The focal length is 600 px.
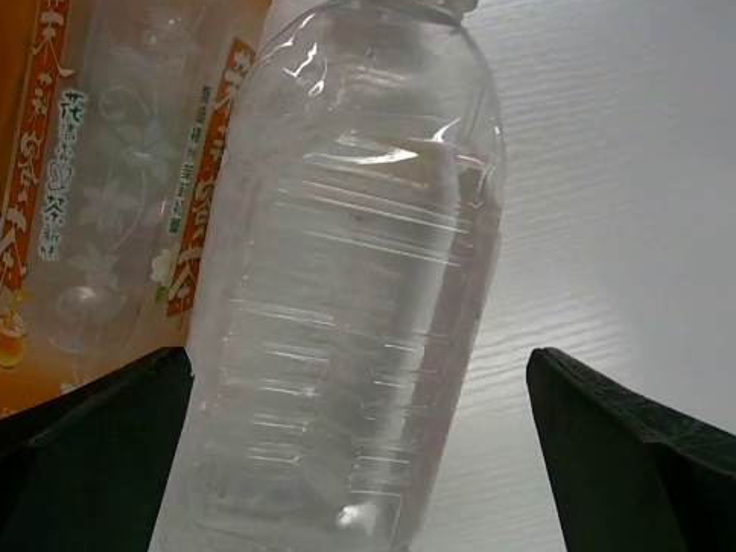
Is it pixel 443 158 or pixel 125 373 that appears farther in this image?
pixel 443 158

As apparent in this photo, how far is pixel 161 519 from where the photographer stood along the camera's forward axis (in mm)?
171

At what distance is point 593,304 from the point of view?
0.796ft

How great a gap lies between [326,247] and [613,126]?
135 millimetres

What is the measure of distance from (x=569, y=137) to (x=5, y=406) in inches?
8.23

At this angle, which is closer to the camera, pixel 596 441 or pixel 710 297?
pixel 596 441

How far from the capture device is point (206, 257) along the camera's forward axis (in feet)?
0.534

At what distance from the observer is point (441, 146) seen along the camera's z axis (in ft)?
0.553

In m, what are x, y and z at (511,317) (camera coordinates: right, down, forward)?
(0.058, 0.017, 0.240)

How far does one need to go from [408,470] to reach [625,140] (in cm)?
15.1

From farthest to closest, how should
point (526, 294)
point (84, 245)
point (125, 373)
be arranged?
point (526, 294), point (84, 245), point (125, 373)

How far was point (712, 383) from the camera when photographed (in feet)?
0.840

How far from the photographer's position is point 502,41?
0.218 meters

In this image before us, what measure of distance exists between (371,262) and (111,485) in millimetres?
84

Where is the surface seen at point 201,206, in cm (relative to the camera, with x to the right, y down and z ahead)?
(-5.0, -2.1, 17.9)

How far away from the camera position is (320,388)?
16.5 centimetres

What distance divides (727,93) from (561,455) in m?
0.184

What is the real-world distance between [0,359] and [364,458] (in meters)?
0.105

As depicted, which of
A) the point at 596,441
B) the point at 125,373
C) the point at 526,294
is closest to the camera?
the point at 596,441

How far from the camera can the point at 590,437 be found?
104 mm

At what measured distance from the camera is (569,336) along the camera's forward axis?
0.802 feet

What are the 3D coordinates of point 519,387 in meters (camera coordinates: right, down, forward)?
(0.064, 0.047, 0.247)

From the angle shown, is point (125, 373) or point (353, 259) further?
point (353, 259)
